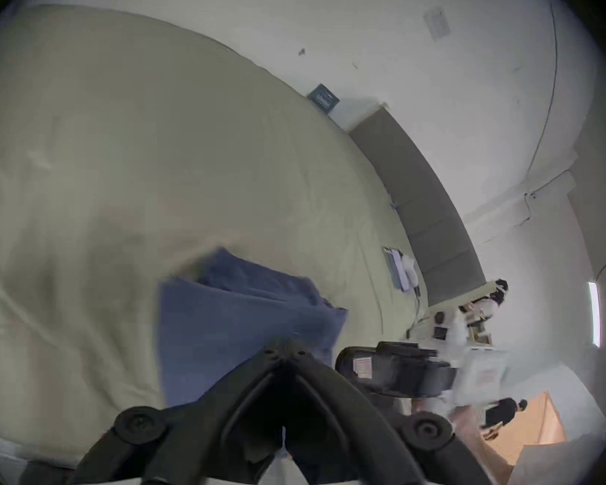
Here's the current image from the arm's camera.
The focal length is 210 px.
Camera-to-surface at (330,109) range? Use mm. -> 1119 mm
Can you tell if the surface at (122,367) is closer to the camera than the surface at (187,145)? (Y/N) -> Y
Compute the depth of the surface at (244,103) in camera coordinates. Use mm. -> 414 mm
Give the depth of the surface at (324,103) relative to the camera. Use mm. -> 1072 mm
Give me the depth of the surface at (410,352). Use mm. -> 189 mm
